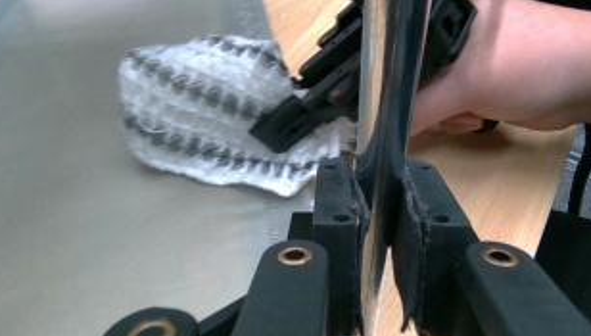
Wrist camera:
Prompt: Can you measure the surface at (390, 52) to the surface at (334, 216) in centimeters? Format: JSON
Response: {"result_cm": 3}

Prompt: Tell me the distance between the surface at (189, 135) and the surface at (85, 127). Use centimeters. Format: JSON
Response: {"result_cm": 10}

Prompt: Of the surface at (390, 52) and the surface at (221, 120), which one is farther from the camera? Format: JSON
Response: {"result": "surface at (221, 120)"}

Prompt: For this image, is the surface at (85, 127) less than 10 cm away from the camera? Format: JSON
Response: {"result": false}

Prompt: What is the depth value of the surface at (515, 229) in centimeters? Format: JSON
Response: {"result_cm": 22}

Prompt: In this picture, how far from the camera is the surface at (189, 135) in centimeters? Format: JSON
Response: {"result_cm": 25}

